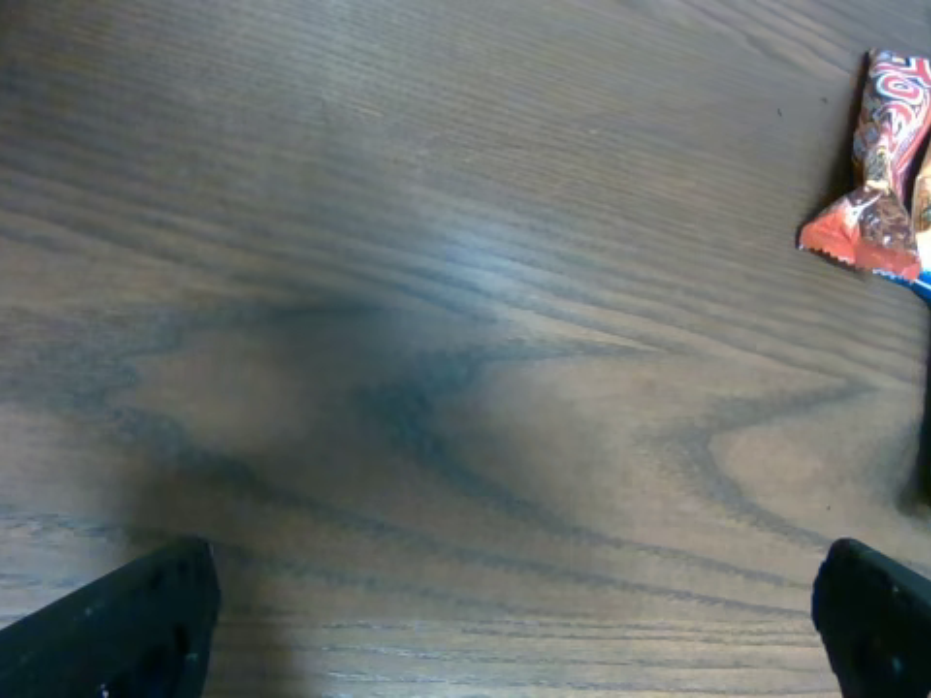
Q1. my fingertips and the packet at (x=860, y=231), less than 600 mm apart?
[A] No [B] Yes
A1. [B]

